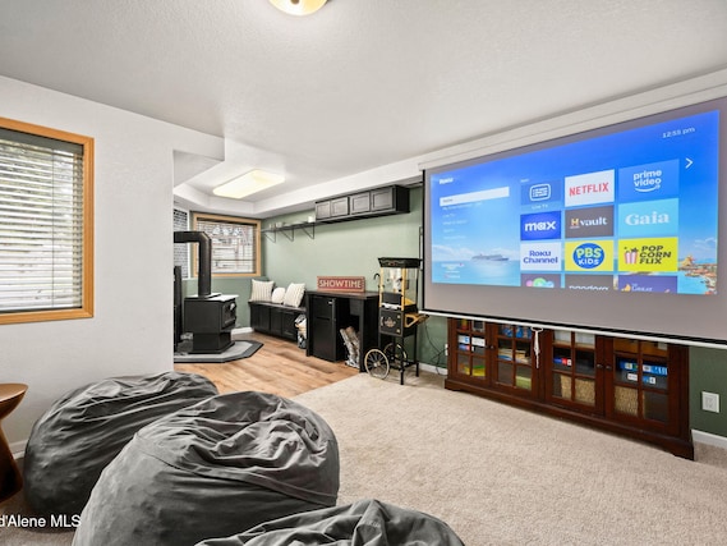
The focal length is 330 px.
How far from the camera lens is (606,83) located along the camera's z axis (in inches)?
90.3

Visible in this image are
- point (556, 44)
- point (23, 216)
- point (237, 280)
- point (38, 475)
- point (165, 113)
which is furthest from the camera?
point (237, 280)

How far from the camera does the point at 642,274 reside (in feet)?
7.78

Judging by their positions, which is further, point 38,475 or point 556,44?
point 556,44

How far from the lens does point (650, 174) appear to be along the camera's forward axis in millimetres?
2327

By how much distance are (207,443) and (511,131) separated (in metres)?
3.33

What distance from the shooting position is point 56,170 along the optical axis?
2.35 meters

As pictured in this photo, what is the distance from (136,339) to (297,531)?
7.97ft

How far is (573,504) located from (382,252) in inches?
131

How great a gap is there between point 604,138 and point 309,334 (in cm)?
398

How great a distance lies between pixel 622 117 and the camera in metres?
2.41

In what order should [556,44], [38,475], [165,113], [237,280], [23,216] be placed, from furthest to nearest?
[237,280] > [165,113] > [23,216] > [556,44] > [38,475]

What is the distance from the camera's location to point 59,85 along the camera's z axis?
2.25m

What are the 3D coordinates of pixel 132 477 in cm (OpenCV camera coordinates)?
(-85, 75, 118)

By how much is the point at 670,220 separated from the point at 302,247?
4994mm

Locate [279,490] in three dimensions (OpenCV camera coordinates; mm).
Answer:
(-320, 820, 1229)

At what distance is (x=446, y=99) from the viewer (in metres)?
2.48

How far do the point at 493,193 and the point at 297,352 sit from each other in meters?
3.57

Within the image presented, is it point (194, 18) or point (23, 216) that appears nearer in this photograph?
point (194, 18)

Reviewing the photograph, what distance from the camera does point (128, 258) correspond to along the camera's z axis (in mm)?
2597

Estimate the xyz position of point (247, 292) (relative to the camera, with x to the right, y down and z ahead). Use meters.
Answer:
(-2.39, 0.39, 6.64)

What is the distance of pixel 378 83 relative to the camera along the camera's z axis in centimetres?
226

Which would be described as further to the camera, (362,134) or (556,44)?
(362,134)
